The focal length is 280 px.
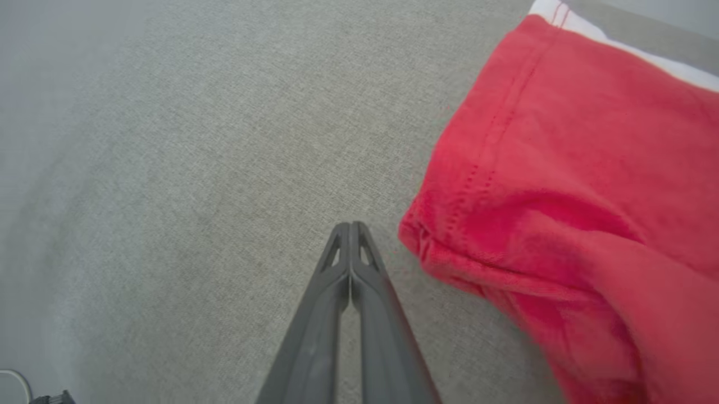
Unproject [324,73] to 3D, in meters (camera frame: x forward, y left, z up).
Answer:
(0.185, 0.024, 0.101)

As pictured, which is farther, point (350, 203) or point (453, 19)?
point (453, 19)

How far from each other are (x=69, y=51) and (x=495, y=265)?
445mm

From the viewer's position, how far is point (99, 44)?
0.847 feet

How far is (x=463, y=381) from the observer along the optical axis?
11.4 cm

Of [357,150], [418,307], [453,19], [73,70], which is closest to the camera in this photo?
[418,307]

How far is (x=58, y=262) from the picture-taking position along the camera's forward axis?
18.1 cm

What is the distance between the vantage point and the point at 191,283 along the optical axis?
0.153m

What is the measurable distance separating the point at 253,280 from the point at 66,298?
5.43 inches

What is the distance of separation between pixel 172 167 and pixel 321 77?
11.6cm

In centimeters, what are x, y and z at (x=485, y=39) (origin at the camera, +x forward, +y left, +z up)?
(18.1, -8.4, 12.4)

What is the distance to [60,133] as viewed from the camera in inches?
8.68

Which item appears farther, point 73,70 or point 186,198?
point 73,70

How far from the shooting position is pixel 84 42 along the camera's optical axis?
27.0 centimetres

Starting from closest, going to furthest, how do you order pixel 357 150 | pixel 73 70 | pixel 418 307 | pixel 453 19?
pixel 418 307
pixel 357 150
pixel 453 19
pixel 73 70

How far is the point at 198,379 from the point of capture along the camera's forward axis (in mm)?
138

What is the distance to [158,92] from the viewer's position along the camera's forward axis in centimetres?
20.7

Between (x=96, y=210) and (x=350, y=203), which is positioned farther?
(x=96, y=210)

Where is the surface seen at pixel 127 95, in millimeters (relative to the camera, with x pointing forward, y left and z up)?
(214, 188, 104)

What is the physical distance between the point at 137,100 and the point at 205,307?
18.0cm

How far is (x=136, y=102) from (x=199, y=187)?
0.111 m

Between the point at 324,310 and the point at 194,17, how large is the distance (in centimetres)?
30.3

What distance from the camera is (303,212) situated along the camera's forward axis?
0.151m
